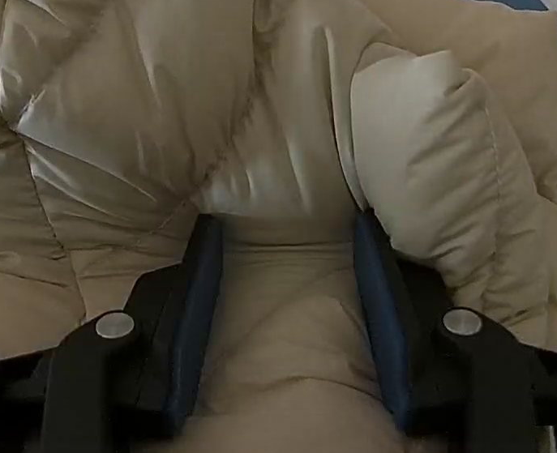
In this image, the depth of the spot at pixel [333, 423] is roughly 0.08 m.
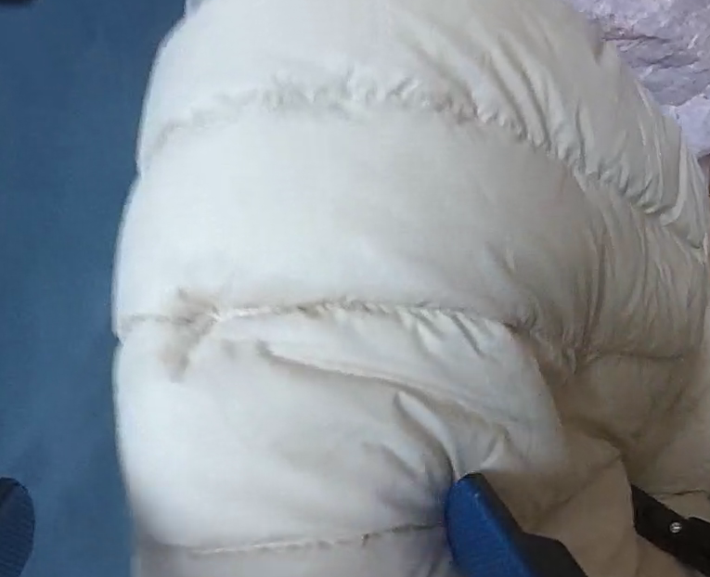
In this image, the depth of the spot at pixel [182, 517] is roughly 0.11 m.
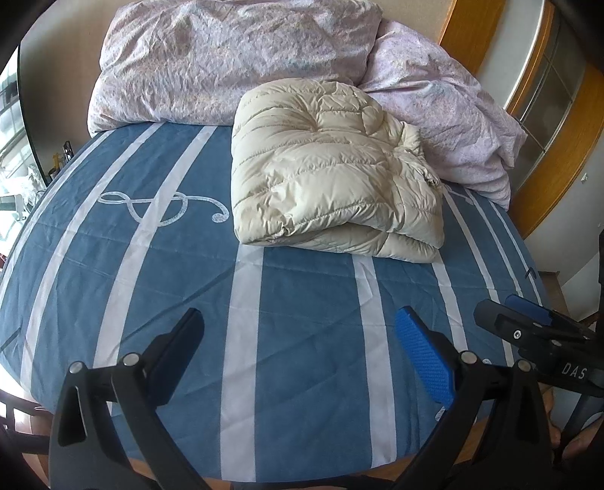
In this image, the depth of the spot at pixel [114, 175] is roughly 0.28 m.
